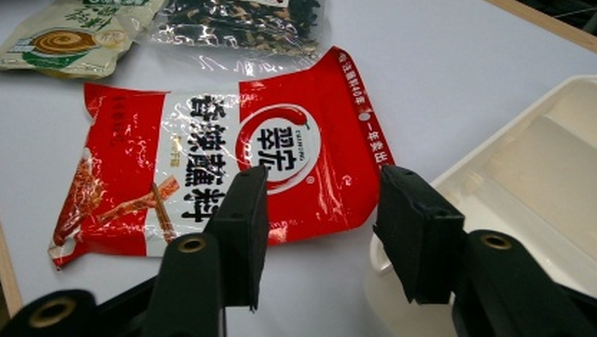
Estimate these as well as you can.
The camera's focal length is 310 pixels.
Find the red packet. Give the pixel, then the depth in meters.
(208, 174), 0.217m
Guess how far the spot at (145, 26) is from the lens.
The photo places the spot at (145, 26) at a depth of 0.297m.
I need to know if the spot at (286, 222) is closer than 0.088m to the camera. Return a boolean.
False
